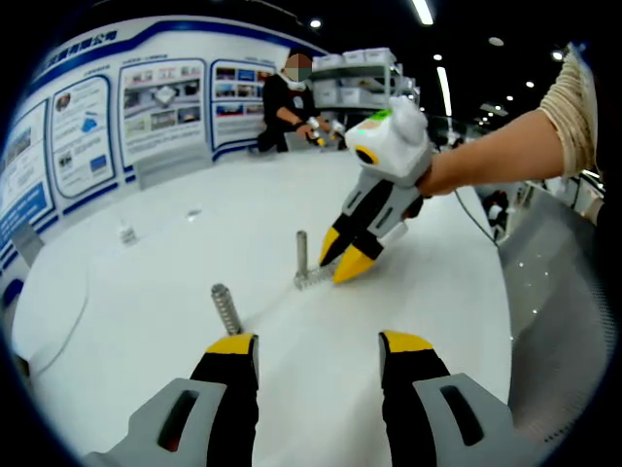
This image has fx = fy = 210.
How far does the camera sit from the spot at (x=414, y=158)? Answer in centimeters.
Around 16.4 cm.

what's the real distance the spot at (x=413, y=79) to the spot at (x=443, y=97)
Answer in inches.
Somewhere around 81.0 in.

